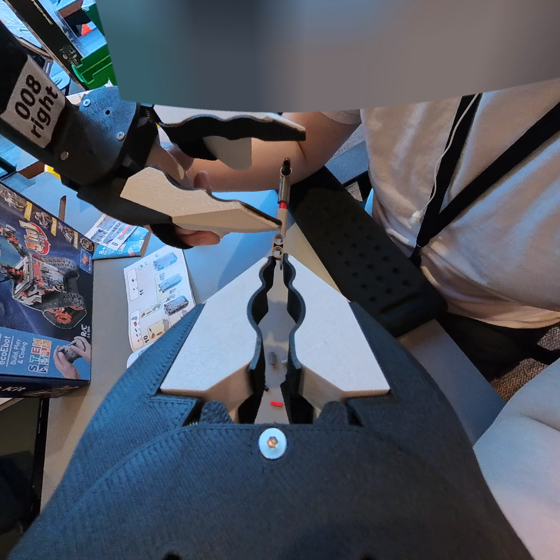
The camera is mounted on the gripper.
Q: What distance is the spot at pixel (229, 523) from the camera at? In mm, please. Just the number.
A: 40
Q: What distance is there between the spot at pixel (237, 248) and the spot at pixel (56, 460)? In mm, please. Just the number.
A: 410
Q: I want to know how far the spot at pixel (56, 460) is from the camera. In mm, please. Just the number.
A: 338
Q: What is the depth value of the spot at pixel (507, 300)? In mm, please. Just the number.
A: 300
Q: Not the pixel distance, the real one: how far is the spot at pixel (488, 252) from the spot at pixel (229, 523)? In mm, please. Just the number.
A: 313
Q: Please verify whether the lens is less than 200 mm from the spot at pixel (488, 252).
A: No
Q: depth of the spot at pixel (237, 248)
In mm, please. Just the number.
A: 424
